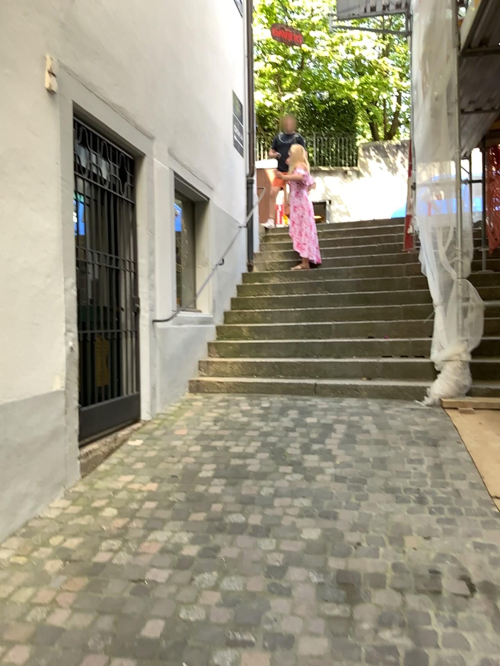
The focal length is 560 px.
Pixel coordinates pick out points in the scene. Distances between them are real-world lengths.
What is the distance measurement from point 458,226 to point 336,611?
3.34m

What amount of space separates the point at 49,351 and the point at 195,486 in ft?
3.66

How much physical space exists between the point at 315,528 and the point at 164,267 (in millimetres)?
2832

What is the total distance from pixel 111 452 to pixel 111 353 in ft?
2.30

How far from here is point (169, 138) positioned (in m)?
4.85

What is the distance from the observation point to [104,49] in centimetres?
373

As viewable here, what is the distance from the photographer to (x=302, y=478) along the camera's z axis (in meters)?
3.19

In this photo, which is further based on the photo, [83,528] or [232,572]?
[83,528]

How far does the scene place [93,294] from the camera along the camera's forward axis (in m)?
3.86

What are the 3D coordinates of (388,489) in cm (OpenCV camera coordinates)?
(74, 85, 299)

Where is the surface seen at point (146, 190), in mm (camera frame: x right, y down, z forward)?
(-841, -1129, 4441)

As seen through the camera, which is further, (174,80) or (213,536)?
(174,80)

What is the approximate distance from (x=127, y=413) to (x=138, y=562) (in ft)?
6.09

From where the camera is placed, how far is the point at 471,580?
2184mm

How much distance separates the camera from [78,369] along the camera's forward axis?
3553mm

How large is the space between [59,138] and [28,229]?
0.64 meters

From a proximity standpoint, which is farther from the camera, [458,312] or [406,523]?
[458,312]

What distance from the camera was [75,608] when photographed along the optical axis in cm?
215

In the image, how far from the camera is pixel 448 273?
4.47 m

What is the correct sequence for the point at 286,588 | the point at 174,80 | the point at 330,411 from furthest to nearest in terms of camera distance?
the point at 174,80 > the point at 330,411 > the point at 286,588

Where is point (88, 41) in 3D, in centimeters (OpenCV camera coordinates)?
(-103, -184, 354)

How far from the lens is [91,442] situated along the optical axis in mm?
3678

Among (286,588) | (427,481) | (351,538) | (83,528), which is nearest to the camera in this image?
(286,588)
